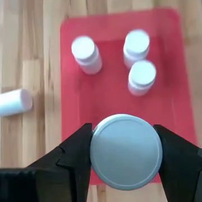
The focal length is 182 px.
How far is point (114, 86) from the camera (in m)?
0.33
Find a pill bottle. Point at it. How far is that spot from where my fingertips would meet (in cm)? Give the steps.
Where the fingertips would meet: pixel (125, 134), depth ~ 11.0 cm
Pill bottle: pixel (125, 157), depth ~ 8.5 cm
Forward = object depth - fingertip depth = 8.5 - 11.0 = -2.5 cm
Right of the fingertips ~ -0.2 cm
Down from the fingertips ~ 0.7 cm
Distance = sqrt(forward**2 + right**2 + down**2) = sqrt((-2.5)**2 + (-0.2)**2 + 0.7**2) = 2.6 cm
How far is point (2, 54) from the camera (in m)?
0.37
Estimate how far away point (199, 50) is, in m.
0.33
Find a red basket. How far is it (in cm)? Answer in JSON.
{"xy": [178, 107], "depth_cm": 30.7}
